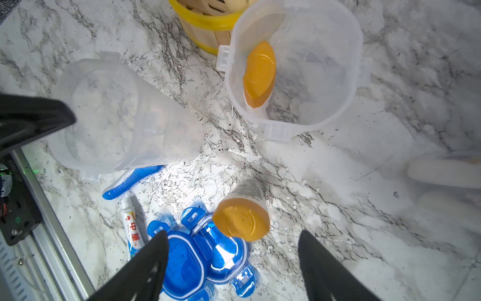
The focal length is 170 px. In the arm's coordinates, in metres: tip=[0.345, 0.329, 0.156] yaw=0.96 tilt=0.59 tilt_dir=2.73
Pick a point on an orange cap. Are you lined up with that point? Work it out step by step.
Orange cap: at (240, 217)
Going straight down, the gripper lands at: (239, 228)
Offset right in the image ~ 0.001 m
Offset up in the image ~ 0.007 m
Image right, in the arm's axes = (cos(yaw), sin(yaw)) = (cos(0.96), sin(0.96)) = (0.574, 0.819)
Image up, in the arm's axes = (-sin(yaw), cos(yaw)) = (-0.819, 0.574)
Move = offset right * image right + offset up * image up = 0.001 * (0.574, 0.819) + 0.007 * (-0.819, 0.574) = (-0.005, 0.005) m
Goal = tip + move = (0.345, 0.329) + (-0.005, 0.005) = (0.340, 0.334) m
Length of the move = sqrt((-0.005)**2 + 0.005**2) = 0.007 m
Lined up (within 0.02 m)? 0.007 < 0.02, so yes
